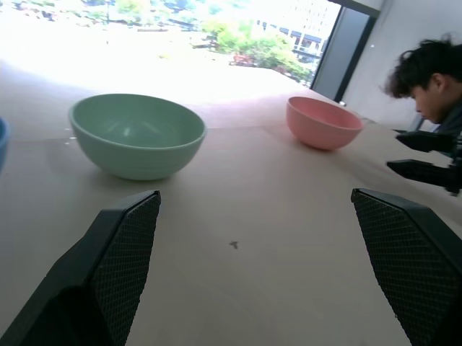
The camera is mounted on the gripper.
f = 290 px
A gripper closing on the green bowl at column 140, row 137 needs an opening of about 11 cm.
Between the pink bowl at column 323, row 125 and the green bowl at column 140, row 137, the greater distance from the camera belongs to the pink bowl.
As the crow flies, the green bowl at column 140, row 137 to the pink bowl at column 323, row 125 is 26 cm.
